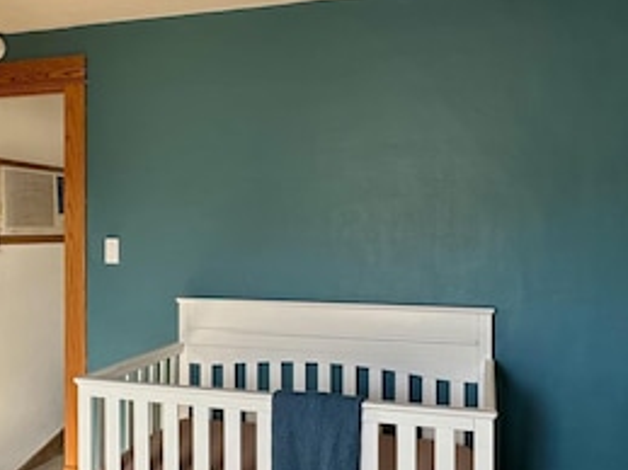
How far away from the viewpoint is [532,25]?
2.35m

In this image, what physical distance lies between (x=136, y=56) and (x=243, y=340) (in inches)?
52.5

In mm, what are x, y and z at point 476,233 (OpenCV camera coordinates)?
(611, -7, 2423)

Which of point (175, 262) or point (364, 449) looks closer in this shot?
point (364, 449)

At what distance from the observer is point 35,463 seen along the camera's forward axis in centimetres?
374

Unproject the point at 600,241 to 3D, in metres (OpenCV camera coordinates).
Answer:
(1.02, 0.02, 2.31)

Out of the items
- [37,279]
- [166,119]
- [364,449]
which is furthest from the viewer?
[37,279]

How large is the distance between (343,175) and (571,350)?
3.53 feet

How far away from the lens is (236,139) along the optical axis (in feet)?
8.85

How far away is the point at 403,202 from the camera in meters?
2.50

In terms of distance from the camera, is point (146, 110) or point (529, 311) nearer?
point (529, 311)

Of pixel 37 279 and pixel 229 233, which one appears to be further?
pixel 37 279

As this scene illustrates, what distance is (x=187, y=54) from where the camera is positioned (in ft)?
8.98

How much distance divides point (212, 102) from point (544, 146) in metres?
1.35

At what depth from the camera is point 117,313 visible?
2857mm

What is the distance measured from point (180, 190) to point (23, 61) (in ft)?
3.28

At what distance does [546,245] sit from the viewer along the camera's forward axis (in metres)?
2.35

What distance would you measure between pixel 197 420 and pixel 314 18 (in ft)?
5.32

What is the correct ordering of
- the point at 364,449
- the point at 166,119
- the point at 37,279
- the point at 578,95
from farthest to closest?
the point at 37,279 > the point at 166,119 > the point at 578,95 > the point at 364,449

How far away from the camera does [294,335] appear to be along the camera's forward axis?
256cm

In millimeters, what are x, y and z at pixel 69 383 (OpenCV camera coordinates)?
(-1208, 730, 3102)

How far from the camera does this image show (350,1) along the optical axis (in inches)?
99.3

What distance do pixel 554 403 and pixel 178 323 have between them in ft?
5.06
